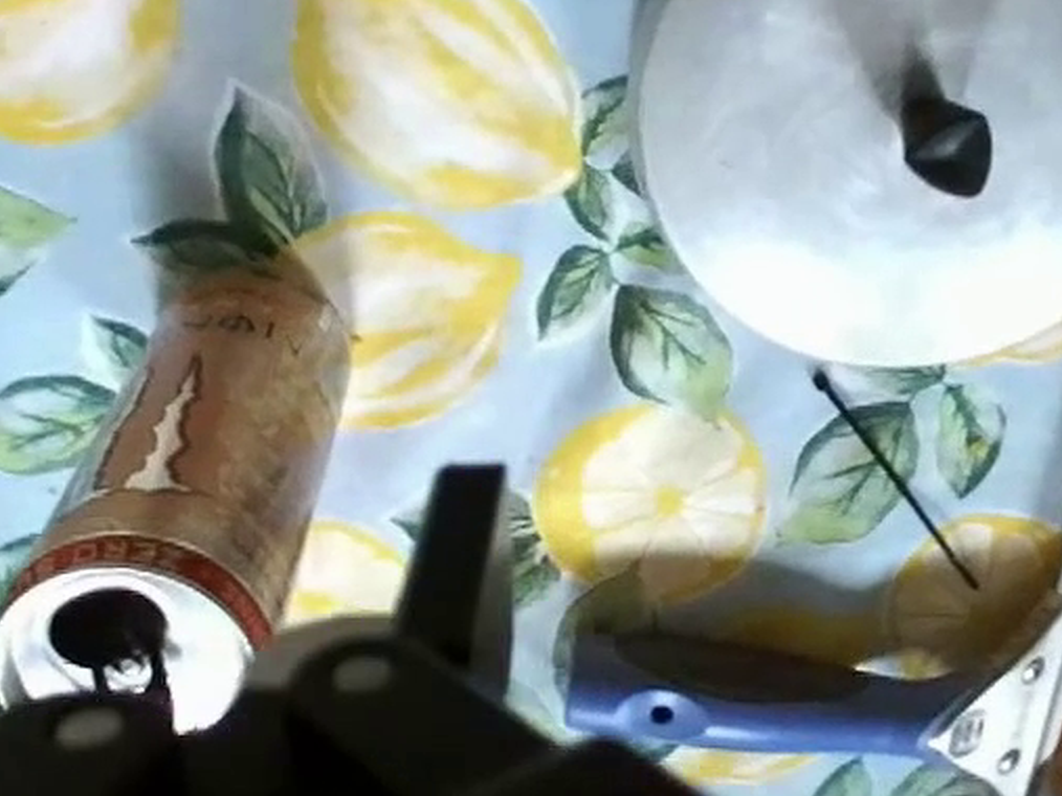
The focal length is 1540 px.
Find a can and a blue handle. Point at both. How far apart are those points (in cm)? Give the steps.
Can: pixel (189, 497), depth ≈ 32.7 cm
Blue handle: pixel (675, 690), depth ≈ 48.3 cm
Difference in the image plane ≈ 13.2 cm
Depth difference = 48.3 - 32.7 = 15.6 cm
Total distance = sqrt(difference in the image plane^2 + depth difference^2) = sqrt(13.2^2 + 15.6^2) = 20.4 cm
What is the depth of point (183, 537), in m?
0.315
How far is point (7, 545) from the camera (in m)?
0.479
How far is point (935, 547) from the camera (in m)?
0.500
